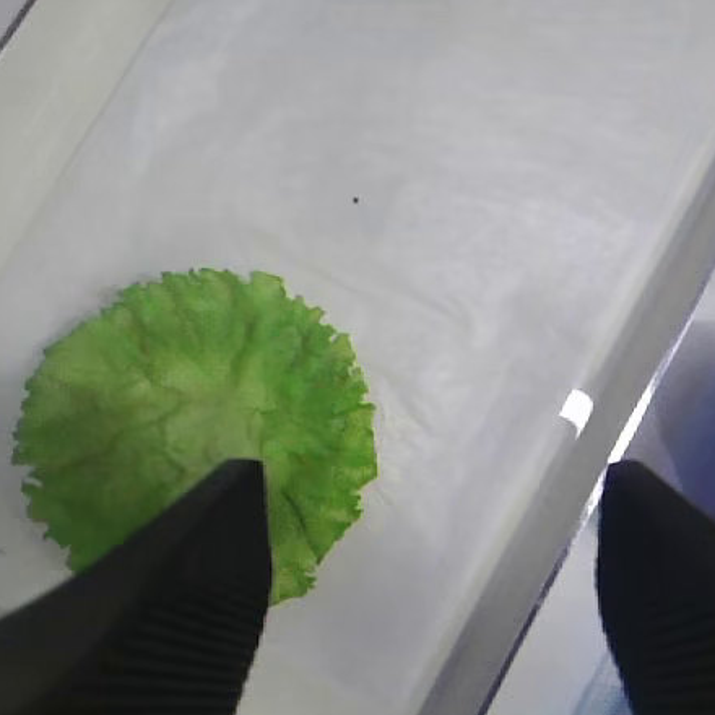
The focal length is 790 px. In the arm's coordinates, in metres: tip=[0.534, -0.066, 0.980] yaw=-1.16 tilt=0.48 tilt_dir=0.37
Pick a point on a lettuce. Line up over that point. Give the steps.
Lettuce: pixel (205, 369)
Where the gripper would land: (425, 455)
Error right in the picture: about -0.075 m
Error up in the picture: about 0.029 m
Picture right, in the arm's axes = (cos(yaw), sin(yaw)) = (cos(-1.16), sin(-1.16)) = (0.399, -0.917)
Picture up, in the arm's axes = (-sin(yaw), cos(yaw)) = (0.917, 0.399)
Move = error right * picture right + error up * picture up = -0.075 * (0.399, -0.917) + 0.029 * (0.917, 0.399) = (-0.003, 0.080) m
New position = tip + move = (0.534, -0.066) + (-0.003, 0.080) = (0.531, 0.014) m
Length of the move = sqrt((-0.003)^2 + 0.080^2) = 0.080 m
Lined up already (within 0.02 m)? 0.080 >= 0.02, so no
